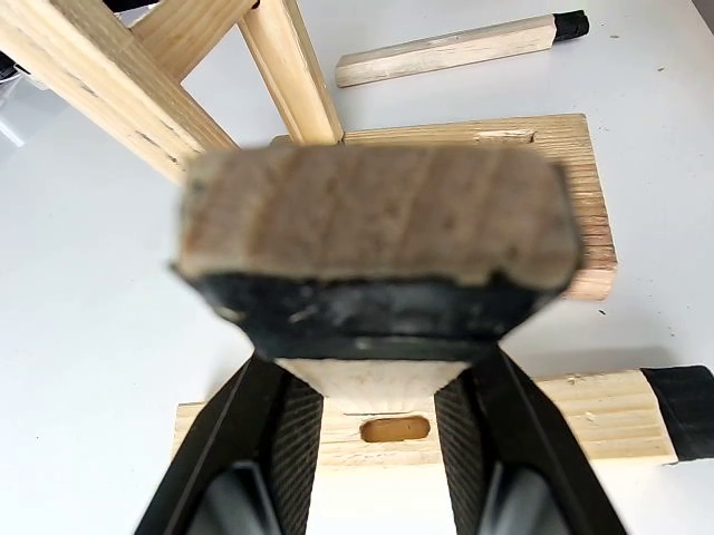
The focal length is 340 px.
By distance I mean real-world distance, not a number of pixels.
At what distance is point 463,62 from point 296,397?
0.374m

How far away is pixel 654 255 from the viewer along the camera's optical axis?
0.188 metres

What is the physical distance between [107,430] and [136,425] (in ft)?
0.060

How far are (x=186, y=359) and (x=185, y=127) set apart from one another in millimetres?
139

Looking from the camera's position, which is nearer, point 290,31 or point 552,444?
point 552,444

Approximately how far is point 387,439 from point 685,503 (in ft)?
0.385

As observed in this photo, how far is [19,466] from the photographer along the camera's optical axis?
0.194m

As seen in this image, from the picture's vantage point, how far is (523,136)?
0.752 ft

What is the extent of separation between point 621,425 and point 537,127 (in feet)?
0.627

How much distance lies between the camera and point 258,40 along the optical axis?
211mm

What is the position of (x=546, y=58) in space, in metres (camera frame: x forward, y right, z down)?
(0.316, 0.166, -0.216)

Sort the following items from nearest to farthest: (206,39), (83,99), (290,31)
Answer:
(83,99)
(206,39)
(290,31)

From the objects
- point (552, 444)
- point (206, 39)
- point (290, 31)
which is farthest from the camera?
point (290, 31)

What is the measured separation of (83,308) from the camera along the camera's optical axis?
0.257m

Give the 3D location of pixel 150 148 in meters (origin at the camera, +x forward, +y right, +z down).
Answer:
(0.142, -0.091, -0.059)

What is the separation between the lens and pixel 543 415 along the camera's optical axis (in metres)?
0.061

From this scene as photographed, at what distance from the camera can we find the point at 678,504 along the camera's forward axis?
12.8 cm

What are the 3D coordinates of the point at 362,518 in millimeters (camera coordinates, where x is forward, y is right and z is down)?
(144, -2, 97)

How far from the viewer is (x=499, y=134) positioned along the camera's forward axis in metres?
0.235

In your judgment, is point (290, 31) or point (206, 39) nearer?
point (206, 39)

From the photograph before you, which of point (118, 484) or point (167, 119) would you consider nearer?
point (167, 119)

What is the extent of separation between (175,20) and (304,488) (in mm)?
189

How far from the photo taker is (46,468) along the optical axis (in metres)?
0.190
